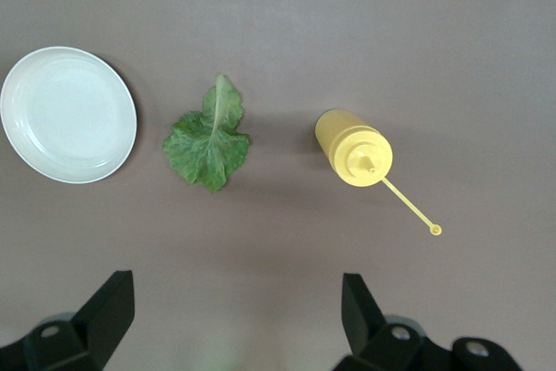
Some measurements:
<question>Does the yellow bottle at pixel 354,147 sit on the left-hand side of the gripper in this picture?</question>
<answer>no</answer>
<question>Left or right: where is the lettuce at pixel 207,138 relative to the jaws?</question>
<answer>I'd say left.</answer>
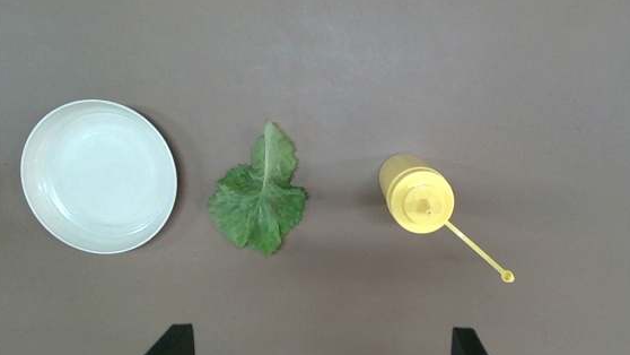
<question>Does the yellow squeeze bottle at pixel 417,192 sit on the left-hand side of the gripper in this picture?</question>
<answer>no</answer>
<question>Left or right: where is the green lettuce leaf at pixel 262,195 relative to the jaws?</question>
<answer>I'd say left.</answer>
